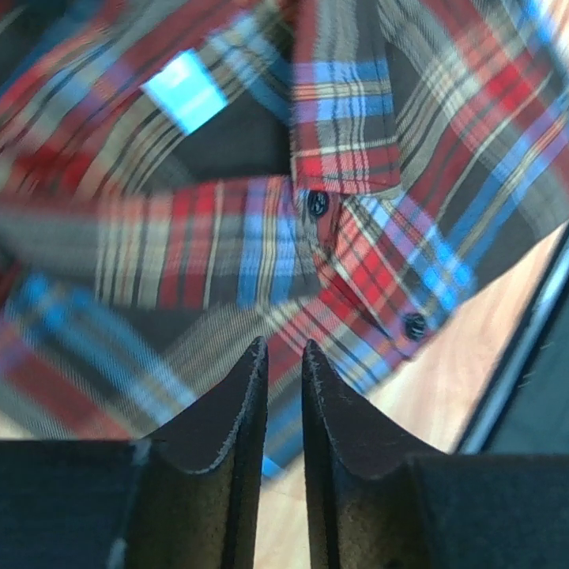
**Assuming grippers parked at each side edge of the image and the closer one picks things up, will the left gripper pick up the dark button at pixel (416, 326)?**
no

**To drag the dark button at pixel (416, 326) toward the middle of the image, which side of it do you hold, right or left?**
left

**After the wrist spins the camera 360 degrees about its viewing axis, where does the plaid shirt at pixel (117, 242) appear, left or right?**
left

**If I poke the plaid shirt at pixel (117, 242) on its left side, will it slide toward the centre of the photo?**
yes

